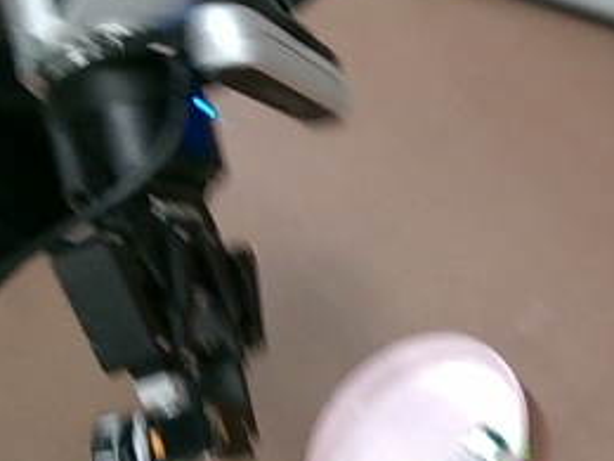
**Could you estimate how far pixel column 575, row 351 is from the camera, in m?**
0.665 m

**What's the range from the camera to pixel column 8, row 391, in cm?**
107.4 cm

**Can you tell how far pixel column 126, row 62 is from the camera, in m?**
0.431 m

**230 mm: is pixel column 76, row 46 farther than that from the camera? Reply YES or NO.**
YES

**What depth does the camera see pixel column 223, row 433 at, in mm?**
442 mm

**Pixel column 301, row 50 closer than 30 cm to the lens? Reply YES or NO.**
NO

